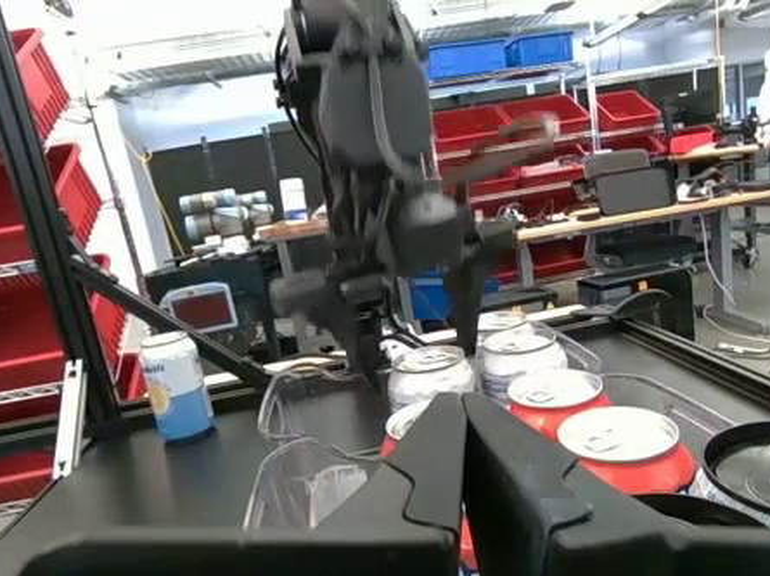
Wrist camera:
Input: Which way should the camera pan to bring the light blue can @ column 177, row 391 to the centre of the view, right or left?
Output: left
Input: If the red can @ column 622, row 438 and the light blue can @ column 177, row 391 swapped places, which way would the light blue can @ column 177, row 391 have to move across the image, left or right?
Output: right
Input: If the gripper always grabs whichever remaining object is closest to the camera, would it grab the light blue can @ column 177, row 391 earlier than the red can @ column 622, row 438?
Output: no
